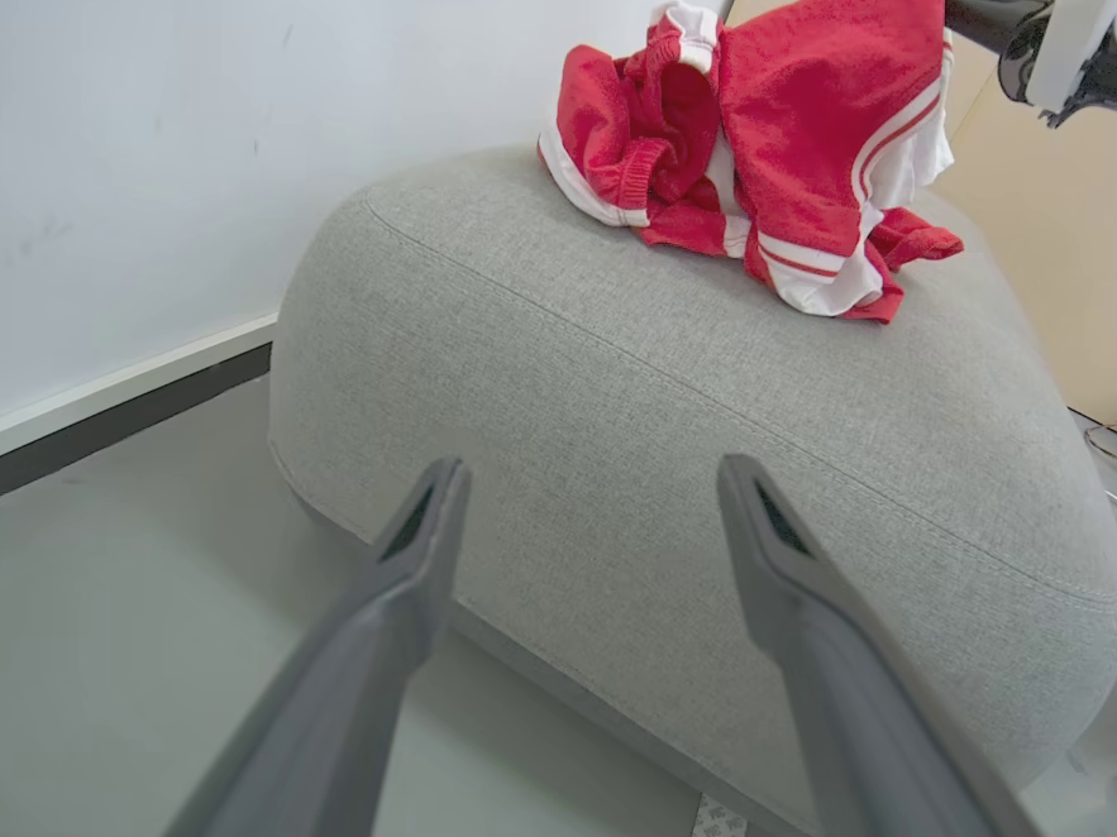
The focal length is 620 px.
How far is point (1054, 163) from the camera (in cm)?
124.3
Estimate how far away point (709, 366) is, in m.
0.337
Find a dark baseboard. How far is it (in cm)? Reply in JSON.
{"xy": [23, 462], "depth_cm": 49.5}
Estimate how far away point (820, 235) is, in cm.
34.4
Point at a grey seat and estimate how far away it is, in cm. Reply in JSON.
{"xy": [907, 449], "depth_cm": 32.6}
